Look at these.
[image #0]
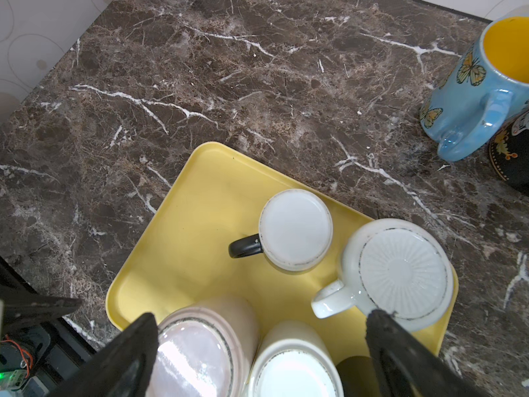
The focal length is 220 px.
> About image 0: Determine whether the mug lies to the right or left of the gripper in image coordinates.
right
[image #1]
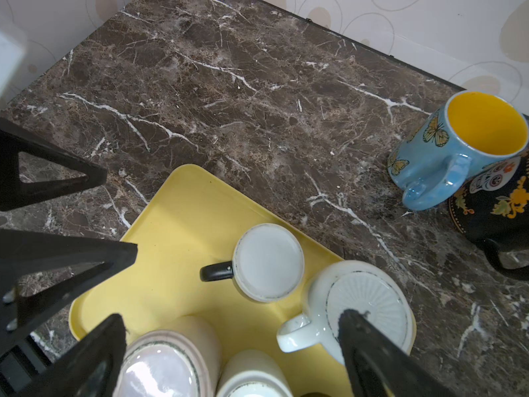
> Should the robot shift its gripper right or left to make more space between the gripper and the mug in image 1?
left
